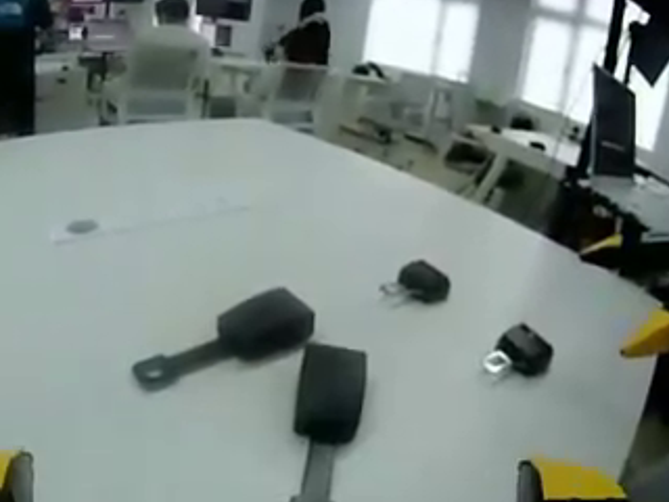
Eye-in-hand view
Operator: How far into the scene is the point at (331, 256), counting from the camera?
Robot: About 53.5 centimeters
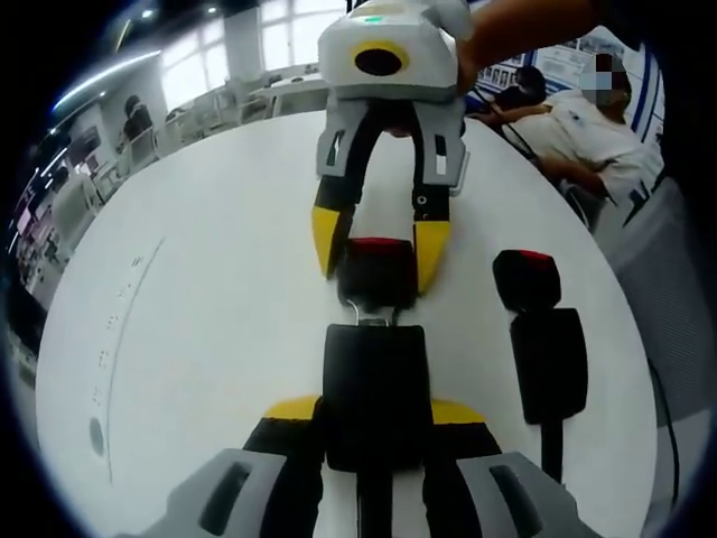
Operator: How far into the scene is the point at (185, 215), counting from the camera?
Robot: About 23.4 centimeters
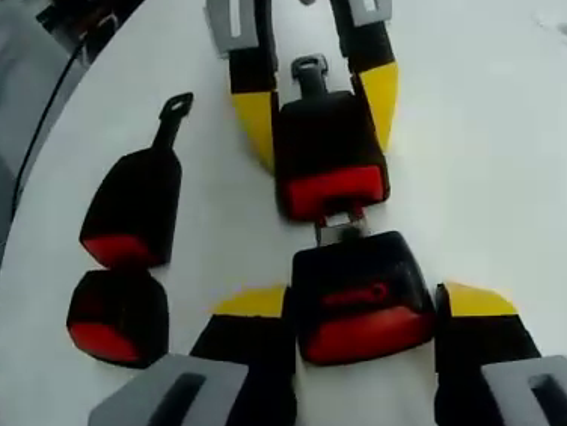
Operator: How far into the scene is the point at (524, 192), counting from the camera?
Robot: About 12.8 centimeters
